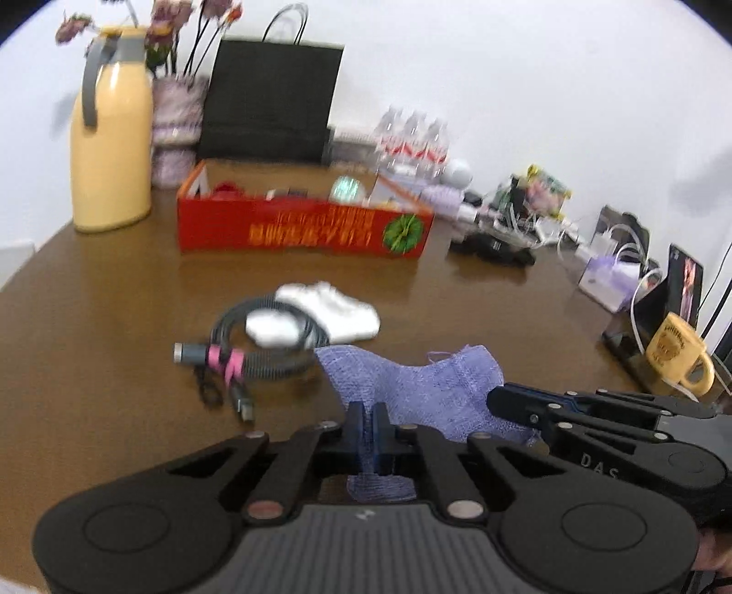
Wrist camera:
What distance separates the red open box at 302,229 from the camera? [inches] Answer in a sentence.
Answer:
That's 15.4 inches.
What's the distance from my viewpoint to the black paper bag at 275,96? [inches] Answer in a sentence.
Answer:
It's 20.7 inches away.
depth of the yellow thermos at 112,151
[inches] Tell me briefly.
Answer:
Maybe 12.6 inches.
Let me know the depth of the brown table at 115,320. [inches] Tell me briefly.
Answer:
Roughly 9.5 inches.
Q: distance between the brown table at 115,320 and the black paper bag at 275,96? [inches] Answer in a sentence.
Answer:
It's about 20.8 inches.
